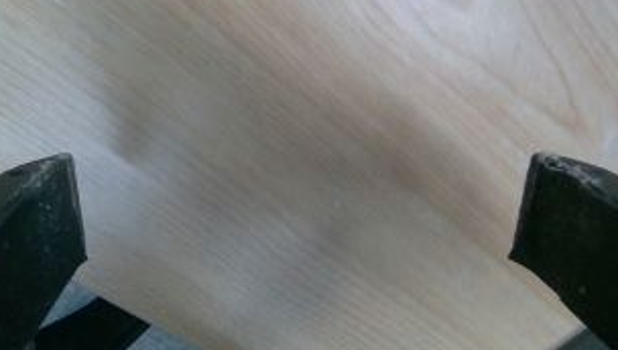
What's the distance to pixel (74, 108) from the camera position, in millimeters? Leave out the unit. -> 102
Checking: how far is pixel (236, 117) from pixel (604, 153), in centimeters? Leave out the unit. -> 10.1
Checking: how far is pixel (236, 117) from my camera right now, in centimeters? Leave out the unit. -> 10.9
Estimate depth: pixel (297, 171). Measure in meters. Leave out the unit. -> 0.117
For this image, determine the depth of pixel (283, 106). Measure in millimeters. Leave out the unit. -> 109
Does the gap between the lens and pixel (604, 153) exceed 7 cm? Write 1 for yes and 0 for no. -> 1
